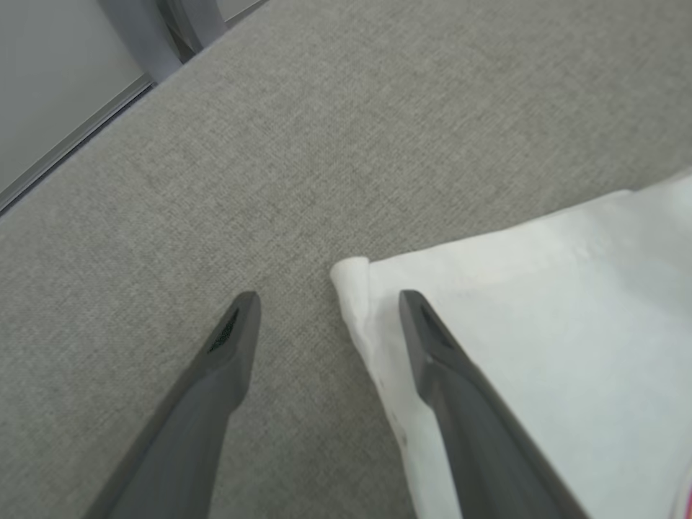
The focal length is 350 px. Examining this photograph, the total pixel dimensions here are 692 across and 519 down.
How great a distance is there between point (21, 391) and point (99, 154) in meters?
0.084

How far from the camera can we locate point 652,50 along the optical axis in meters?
0.153

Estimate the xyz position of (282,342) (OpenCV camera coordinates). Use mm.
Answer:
(-20, 26, 110)

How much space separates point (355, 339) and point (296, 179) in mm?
59

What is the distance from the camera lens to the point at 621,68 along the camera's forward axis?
5.94 inches

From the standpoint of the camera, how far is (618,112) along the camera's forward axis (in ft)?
0.474

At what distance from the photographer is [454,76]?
0.146m

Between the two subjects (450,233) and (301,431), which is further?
(450,233)

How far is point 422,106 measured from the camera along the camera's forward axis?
14.0 centimetres

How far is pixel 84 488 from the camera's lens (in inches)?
3.70

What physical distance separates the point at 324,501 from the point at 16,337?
109 mm

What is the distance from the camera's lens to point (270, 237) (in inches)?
4.71

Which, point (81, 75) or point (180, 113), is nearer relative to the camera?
point (180, 113)

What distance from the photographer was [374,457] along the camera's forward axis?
0.104 metres

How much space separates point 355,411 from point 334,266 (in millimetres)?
46

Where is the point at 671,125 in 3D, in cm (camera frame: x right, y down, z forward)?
(13.2, -5.4, 14.1)

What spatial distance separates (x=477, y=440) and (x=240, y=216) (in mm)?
96

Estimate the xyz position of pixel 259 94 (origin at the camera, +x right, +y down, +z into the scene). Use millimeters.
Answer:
(-33, -63, 136)

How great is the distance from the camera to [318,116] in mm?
135

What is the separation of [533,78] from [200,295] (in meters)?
0.157

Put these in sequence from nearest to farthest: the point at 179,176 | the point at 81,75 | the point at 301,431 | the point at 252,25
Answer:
1. the point at 301,431
2. the point at 179,176
3. the point at 252,25
4. the point at 81,75

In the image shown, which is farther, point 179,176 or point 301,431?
point 179,176

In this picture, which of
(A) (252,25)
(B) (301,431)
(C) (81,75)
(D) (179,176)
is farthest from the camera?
(C) (81,75)
